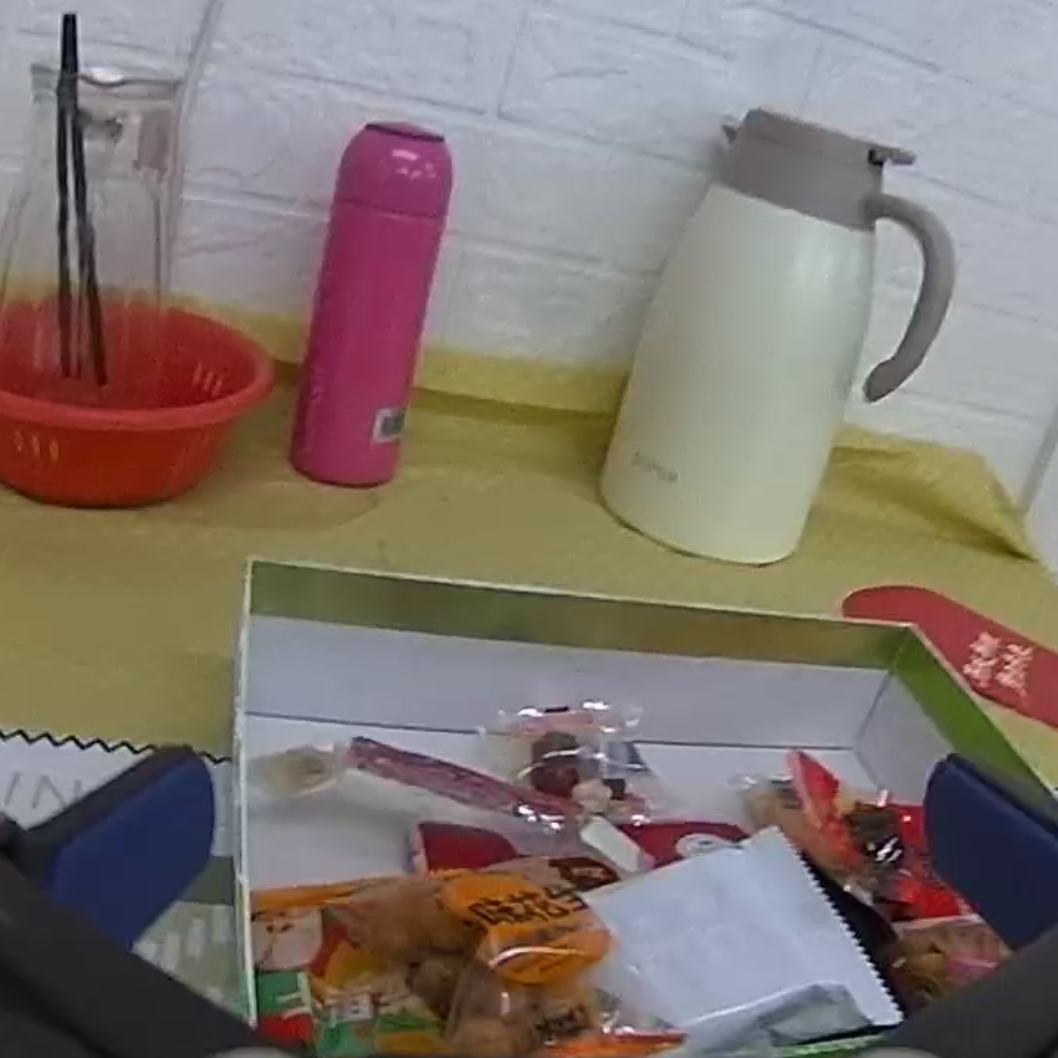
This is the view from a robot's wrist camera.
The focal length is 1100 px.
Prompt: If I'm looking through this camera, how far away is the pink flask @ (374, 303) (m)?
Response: roughly 0.573 m

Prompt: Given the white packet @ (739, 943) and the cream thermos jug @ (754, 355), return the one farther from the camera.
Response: the cream thermos jug

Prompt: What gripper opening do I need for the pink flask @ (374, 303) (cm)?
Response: roughly 6.3 cm

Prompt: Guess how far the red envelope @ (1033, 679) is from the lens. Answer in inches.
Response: roughly 23.6 in

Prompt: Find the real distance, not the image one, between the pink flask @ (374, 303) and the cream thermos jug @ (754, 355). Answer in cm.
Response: roughly 21.2 cm

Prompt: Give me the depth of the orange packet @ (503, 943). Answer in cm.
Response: roughly 24.1 cm

